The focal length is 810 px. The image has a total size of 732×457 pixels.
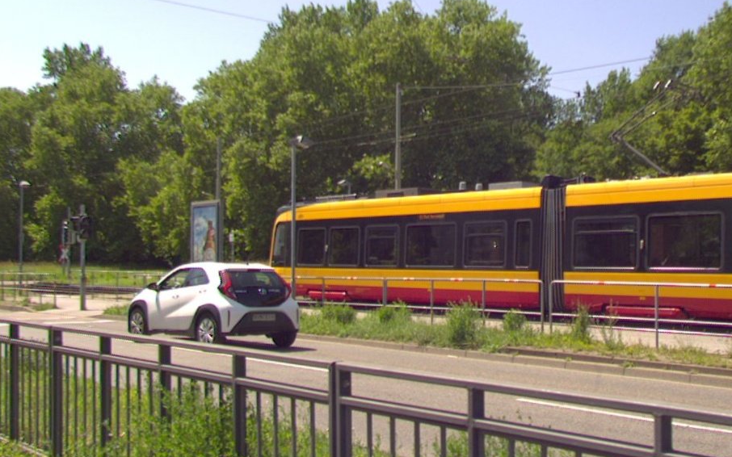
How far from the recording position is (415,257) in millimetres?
26877

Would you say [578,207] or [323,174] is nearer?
[578,207]

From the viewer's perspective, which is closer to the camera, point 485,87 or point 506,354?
point 506,354

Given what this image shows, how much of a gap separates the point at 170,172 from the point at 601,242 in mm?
66541

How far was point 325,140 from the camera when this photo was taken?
74685 mm

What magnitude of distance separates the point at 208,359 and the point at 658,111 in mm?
60921

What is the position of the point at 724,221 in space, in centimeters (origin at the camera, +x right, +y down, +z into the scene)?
(759, -15, 1639)

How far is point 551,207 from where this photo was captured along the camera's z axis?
19.9 m

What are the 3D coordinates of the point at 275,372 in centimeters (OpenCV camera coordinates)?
(-126, 199, 1164)

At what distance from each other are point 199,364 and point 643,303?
10256mm

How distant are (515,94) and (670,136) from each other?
53.0 feet

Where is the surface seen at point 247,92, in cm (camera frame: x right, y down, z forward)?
(-1013, -1156, 7214)

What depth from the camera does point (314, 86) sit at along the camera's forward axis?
2850 inches

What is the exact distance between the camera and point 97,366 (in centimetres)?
1214

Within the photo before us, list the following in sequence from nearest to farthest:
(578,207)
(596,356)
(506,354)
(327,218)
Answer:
(596,356), (506,354), (578,207), (327,218)

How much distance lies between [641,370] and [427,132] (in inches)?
2248

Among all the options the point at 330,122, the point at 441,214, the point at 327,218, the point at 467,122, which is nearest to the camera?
the point at 441,214

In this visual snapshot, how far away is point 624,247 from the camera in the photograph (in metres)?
20.8

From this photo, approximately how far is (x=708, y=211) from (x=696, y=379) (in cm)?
753

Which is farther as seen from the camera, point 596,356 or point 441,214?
point 441,214

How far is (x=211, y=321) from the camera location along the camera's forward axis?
45.2 ft

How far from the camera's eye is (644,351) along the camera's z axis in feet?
38.3

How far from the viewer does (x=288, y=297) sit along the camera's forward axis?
576 inches
